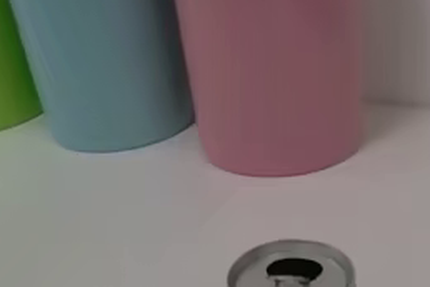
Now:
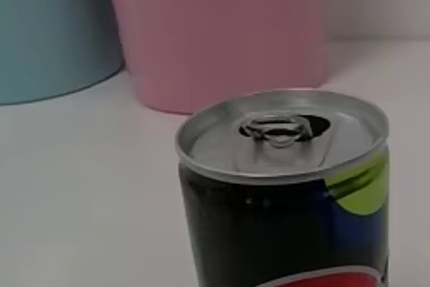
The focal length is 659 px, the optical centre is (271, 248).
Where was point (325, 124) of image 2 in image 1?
[319, 269]
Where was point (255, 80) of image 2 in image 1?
[300, 151]
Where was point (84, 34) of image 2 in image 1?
[164, 96]
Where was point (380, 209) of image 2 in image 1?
out of view
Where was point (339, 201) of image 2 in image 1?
out of view
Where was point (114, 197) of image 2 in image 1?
[182, 251]
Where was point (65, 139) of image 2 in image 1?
[146, 191]
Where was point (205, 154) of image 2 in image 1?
out of view
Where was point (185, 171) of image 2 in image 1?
out of view
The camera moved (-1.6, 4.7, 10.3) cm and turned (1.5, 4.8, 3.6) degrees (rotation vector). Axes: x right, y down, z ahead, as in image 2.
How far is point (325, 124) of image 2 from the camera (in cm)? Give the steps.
Match in image 1: (319, 269)
Lens distortion: small
With the camera's turn undone = (319, 269) rotated by (-1.5, -4.8, -3.6) degrees = (266, 285)
Disparity in y = 285 − 124 = 161 px
Pixels from centre = 285 − 248 = 37 px
Depth = (focal length × move down − pixels from centre × move ahead) ÷ disparity = (659 × 4.7 − 37 × 10.3) ÷ 161 = (3097.3 − 381.1) ÷ 161 = 2716.2 ÷ 161 = 16.9 cm
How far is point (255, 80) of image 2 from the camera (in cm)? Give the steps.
Match in image 1: (300, 151)
Lens distortion: small
With the camera's turn undone = (300, 151) rotated by (-1.5, -4.8, -3.6) degrees = (239, 169)
Disparity in y = 169 − 80 = 89 px
Pixels from centre = 169 − 248 = -79 px
Depth = (focal length × move down − pixels from centre × move ahead) ÷ disparity = (659 × 4.7 − (-79) × 10.3) ÷ 89 = (3097.3 − (-813.7)) ÷ 89 = 3911 ÷ 89 = 43.9 cm
